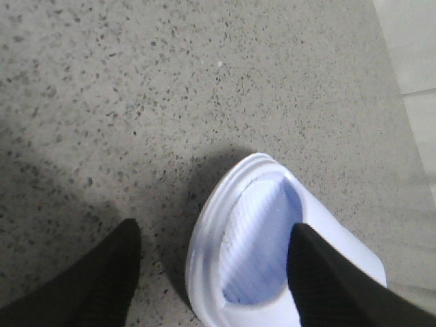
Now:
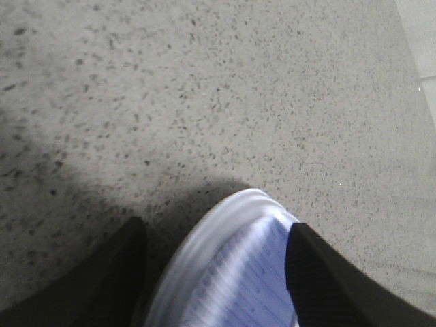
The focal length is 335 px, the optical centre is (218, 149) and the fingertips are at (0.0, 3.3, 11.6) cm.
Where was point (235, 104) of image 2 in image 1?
[253, 91]
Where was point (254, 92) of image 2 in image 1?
[268, 84]
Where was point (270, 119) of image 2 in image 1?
[279, 107]
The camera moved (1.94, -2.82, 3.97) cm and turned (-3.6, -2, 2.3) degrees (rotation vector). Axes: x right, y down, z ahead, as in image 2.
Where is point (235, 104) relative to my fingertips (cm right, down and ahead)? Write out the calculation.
Match in image 1: (253, 91)
Lens distortion: small
Corrected for the turn = (253, 91) rotated by (3.6, 2, -2.3) degrees = (263, 67)
Disparity in y = 67 - 104 = -37 px
Pixels from centre = 67 - 149 = -82 px
Depth = (focal length * move down - pixels from centre * move ahead) / disparity = (335 * (-2.82) - (-82) * 3.97) / (-37) = (-944.7 - (-325.54)) / (-37) = -619.16 / (-37) = 16.7 cm
Right of the camera = (x - centre x) * depth / focal length = (235 - 218) * 16.7 / 335 = 0.8 cm
Down from the camera = (y - centre y) * depth / focal length = (104 - 149) * 16.7 / 335 = -2.2 cm
From the fingertips = (right, down, depth) - fingertips = (0.8, -2.2, 16.7) - (0.0, 3.3, 11.6) = (0.8, -5.5, 5.1) cm
Between the fingers? no
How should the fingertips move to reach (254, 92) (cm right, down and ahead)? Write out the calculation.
Match in image 1: (268, 84)
Lens distortion: small
Corrected for the turn = (268, 84) rotated by (3.6, 2, -2.3) degrees = (278, 59)
Disparity in y = 59 - 92 = -33 px
Pixels from centre = 59 - 149 = -90 px
Depth = (focal length * move down - pixels from centre * move ahead) / disparity = (335 * (-2.82) - (-90) * 3.97) / (-33) = (-944.7 - (-357.3)) / (-33) = -587.4 / (-33) = 17.8 cm
Right of the camera = (x - centre x) * depth / focal length = (254 - 218) * 17.8 / 335 = 1.9 cm
Down from the camera = (y - centre y) * depth / focal length = (92 - 149) * 17.8 / 335 = -3.0 cm
From the fingertips = (right, down, depth) - fingertips = (1.9, -3.0, 17.8) - (0.0, 3.3, 11.6) = (1.9, -6.3, 6.2) cm
Between the fingers? no
